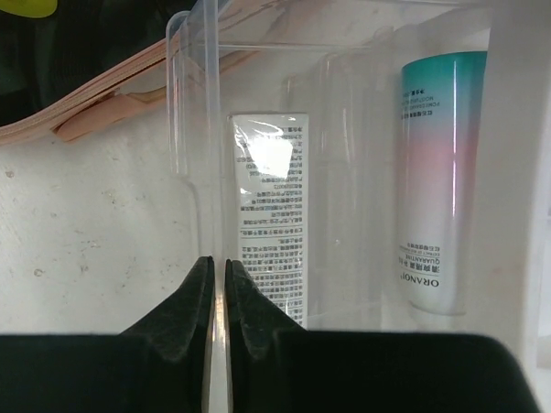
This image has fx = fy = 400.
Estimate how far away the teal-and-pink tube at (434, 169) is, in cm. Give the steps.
Physical span ≈ 12.9 cm
Endpoints: (422, 309), (445, 54)
Apparent span = √((445 − 422)² + (309 − 54)²) = 256 px
Depth = focal length × physical span / apparent span = 400 × 12.9 / 256 = 20.2 cm
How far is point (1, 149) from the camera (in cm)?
29.4
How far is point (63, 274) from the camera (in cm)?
31.6
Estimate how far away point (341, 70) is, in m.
0.27
